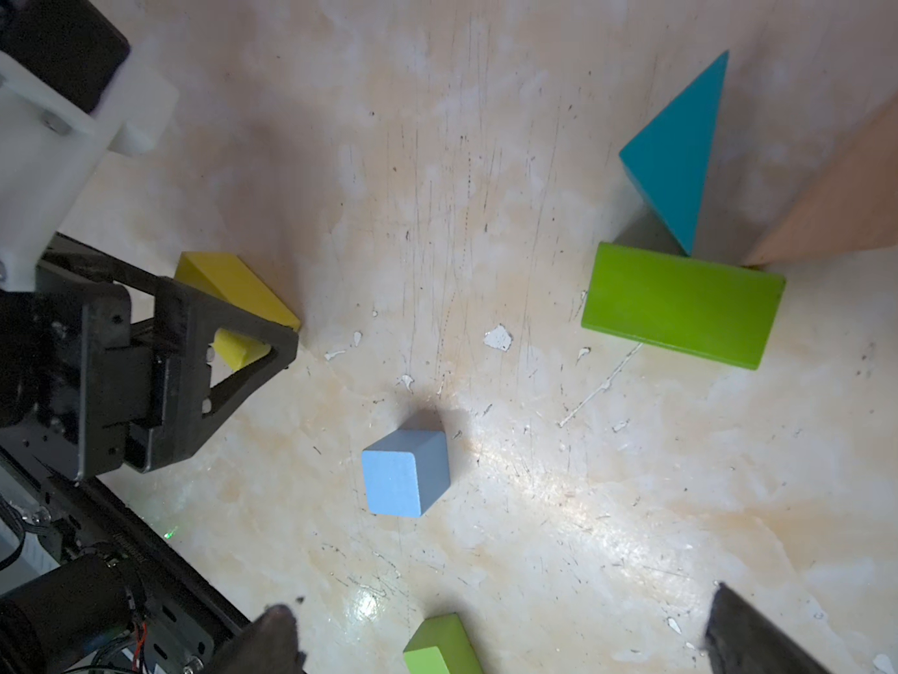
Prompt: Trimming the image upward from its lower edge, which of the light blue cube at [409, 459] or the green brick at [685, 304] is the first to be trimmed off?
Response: The light blue cube

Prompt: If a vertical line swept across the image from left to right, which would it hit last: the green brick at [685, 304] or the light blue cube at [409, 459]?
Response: The green brick

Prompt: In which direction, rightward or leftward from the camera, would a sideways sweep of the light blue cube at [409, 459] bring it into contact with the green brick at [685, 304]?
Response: Rightward

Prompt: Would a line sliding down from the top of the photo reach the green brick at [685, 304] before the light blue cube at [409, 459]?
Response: Yes

